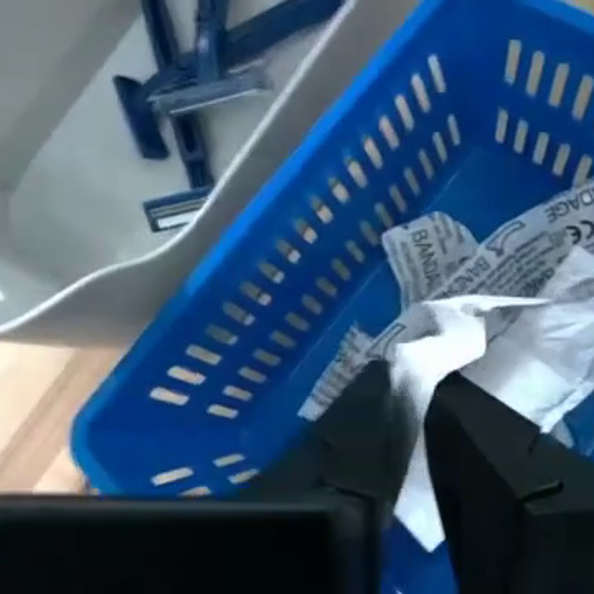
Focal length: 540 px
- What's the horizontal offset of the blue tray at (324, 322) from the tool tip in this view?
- left 2.1 centimetres
